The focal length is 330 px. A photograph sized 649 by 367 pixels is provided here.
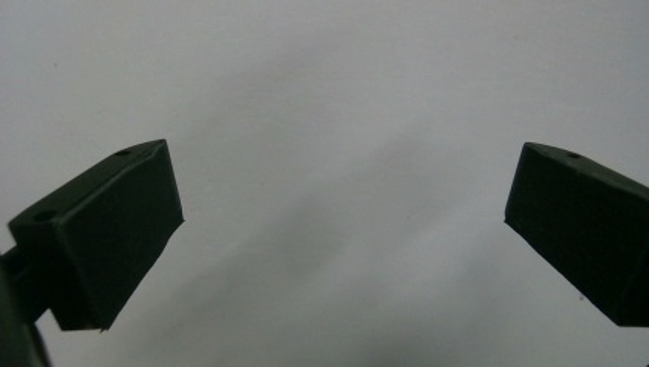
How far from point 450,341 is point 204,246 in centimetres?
11.0

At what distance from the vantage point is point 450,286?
0.14 metres

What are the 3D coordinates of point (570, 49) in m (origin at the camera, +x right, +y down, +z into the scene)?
(0.135, -0.074, 0.181)

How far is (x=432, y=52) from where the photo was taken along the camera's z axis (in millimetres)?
177

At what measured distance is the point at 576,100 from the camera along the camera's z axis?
0.561 ft

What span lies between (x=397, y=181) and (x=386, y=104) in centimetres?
4.1

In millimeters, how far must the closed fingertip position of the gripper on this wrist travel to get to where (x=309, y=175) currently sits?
48

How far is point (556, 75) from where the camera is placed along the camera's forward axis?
0.17 meters

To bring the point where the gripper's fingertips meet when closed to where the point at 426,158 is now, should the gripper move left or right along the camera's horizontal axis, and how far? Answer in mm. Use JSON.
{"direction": "right", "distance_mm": 44}

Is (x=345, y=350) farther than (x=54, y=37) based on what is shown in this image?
No

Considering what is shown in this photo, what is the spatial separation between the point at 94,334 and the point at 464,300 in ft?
0.50

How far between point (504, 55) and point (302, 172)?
0.13m

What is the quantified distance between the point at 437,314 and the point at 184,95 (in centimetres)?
15.5

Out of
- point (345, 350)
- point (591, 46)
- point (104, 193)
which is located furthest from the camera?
point (591, 46)

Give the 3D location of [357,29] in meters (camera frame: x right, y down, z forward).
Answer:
(0.018, -0.084, 0.181)

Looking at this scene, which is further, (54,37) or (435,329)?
(54,37)

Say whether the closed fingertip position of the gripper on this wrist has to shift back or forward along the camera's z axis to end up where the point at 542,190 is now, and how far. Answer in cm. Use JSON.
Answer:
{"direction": "back", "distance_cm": 2.8}

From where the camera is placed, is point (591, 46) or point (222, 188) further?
point (591, 46)

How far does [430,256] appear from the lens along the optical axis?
0.14 m

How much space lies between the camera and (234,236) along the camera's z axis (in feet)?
0.48

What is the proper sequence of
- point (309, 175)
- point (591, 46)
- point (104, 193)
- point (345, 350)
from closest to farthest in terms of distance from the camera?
point (104, 193) → point (345, 350) → point (309, 175) → point (591, 46)

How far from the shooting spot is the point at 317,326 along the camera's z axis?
136 mm

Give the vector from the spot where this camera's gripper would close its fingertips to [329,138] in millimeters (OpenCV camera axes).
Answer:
(-2, -17, 53)

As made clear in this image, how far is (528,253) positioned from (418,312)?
5.7 cm

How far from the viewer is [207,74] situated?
0.557ft

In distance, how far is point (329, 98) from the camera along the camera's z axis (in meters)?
0.17

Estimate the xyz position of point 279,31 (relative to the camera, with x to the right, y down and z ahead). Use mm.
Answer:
(-25, -83, 179)
